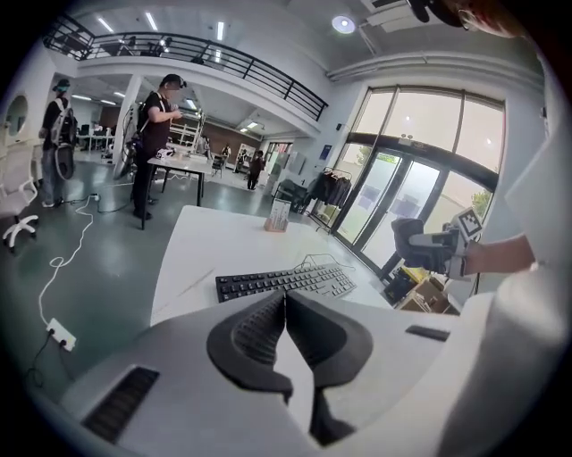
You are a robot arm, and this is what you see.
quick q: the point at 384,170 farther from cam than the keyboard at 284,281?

Yep

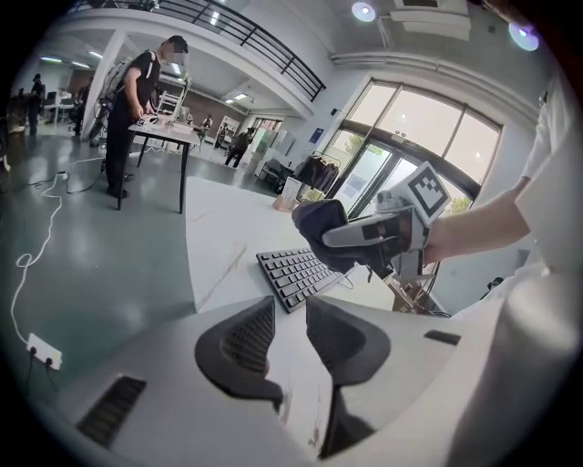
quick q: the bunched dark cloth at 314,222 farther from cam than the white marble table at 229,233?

Nope

